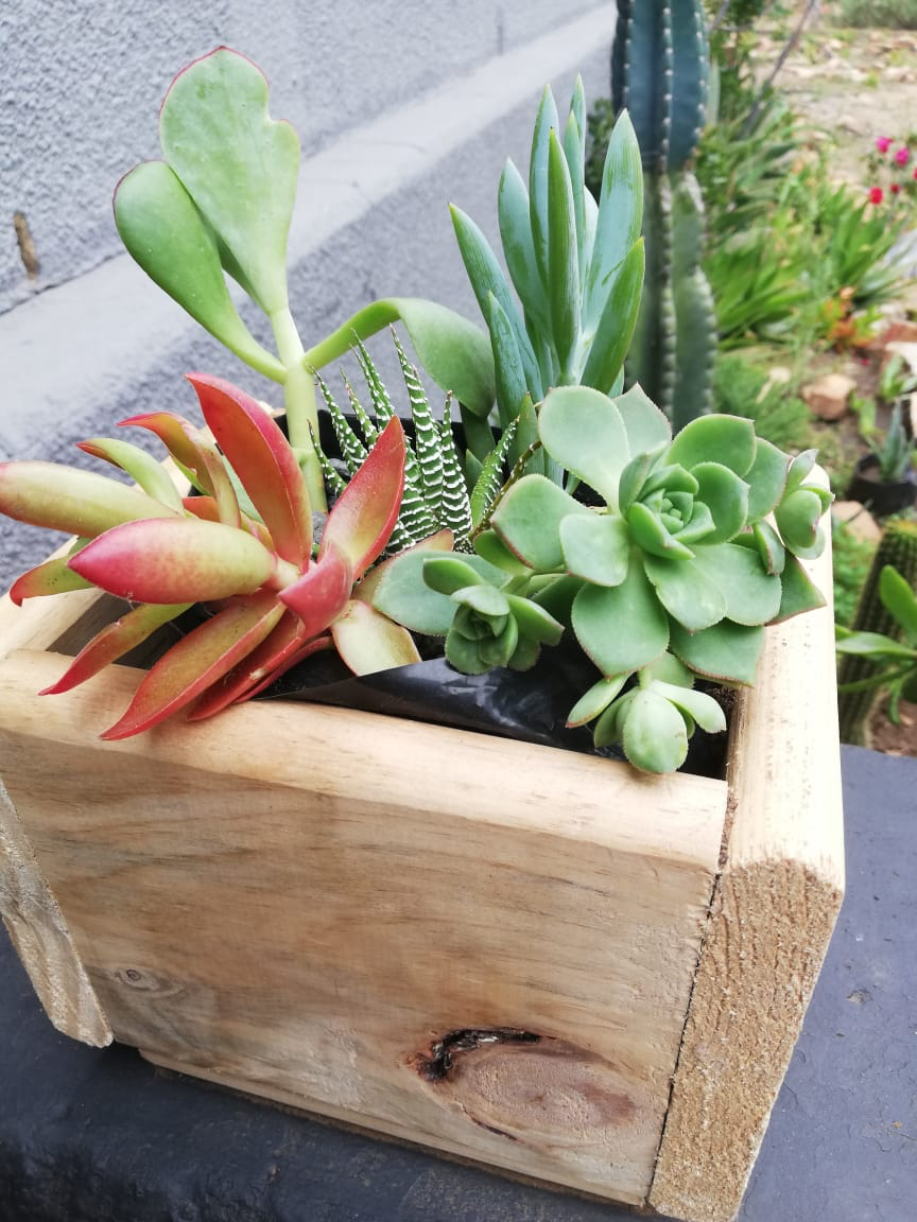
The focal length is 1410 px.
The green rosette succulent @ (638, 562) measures 4.1 inches across.
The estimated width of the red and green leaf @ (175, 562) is 0.7 inches.
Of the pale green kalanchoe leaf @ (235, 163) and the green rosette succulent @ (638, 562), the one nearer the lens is the green rosette succulent.
